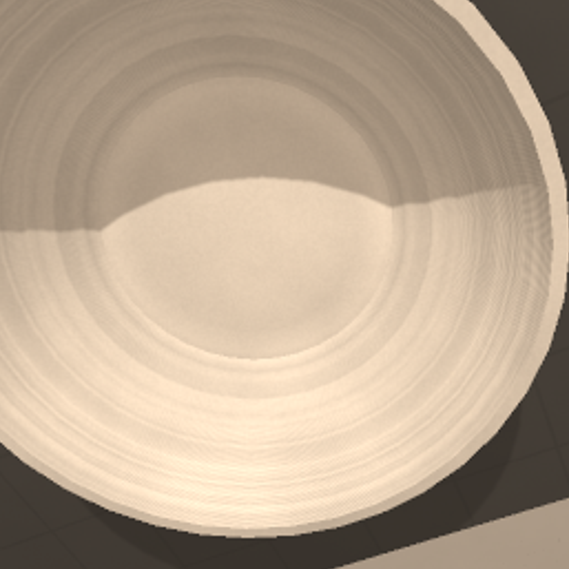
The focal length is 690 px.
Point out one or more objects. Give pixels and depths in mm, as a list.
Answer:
- bowl (224,213): 161 mm

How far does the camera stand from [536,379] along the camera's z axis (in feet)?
0.584

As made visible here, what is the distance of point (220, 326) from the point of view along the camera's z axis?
6.80 inches

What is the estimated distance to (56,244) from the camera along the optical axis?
159 millimetres

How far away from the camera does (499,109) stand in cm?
12.0

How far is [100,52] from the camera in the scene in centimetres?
13.8
